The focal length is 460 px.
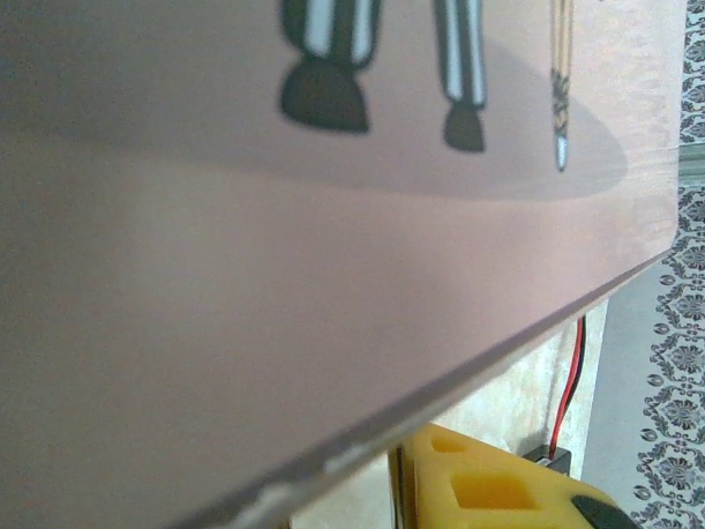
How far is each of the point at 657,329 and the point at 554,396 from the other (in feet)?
0.848

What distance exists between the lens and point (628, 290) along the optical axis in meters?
0.556

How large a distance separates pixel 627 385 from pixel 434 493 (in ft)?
1.818

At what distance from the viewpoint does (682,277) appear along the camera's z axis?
20.86 inches

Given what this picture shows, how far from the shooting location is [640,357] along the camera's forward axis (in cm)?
52.0

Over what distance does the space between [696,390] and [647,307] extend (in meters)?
0.101

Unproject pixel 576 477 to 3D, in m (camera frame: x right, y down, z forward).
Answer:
(0.214, 0.203, 0.431)

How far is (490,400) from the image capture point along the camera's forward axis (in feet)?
0.845

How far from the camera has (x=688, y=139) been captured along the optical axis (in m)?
0.546

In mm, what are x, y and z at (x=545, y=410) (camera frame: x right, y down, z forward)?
(143, 108, 336)

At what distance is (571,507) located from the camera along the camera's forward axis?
0.059 meters

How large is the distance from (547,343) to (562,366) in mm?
48

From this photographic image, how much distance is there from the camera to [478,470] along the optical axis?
68 millimetres

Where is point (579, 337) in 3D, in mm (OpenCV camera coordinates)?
(178, 58, 357)

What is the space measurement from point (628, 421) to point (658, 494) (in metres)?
0.074

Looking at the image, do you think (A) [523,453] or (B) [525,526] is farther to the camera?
(A) [523,453]

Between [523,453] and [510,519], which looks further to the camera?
[523,453]

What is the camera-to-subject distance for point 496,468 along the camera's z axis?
0.225 feet

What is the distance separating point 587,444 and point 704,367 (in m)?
0.146

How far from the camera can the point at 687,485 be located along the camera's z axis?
45.3cm
